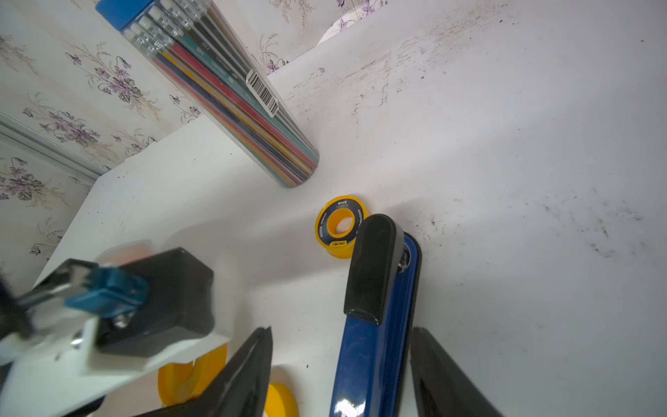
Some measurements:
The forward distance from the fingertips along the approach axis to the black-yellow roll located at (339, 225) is 13.5 cm.
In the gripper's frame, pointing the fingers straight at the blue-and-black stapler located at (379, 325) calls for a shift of 2.5 cm right and 3.0 cm down.
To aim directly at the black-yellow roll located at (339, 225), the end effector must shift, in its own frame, down.
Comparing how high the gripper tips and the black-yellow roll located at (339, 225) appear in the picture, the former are lower.
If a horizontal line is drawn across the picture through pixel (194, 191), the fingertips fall below it.
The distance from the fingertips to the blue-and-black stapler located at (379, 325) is 4.9 cm.
